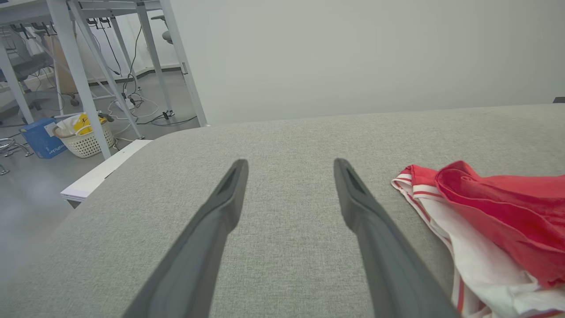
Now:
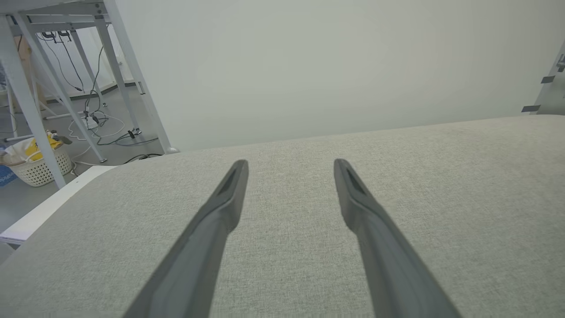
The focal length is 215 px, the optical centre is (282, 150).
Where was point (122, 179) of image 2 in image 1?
[175, 143]
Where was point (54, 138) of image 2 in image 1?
[99, 115]
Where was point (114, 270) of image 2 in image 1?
[181, 202]
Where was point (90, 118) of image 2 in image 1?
[128, 100]
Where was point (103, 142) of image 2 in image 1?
[140, 122]
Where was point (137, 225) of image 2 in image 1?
[194, 173]
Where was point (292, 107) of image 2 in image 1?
[321, 89]
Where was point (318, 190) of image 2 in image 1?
[346, 153]
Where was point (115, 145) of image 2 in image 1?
[151, 124]
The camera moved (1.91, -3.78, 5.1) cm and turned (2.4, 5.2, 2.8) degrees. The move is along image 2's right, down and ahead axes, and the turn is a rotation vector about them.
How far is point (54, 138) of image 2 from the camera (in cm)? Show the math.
Match in image 1: (99, 115)
Lens distortion: too large to triangulate
Estimated depth ≈ 107.5 cm
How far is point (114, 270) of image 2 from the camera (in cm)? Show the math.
Match in image 1: (181, 202)
Lens distortion: too large to triangulate
Estimated depth ≈ 21.6 cm
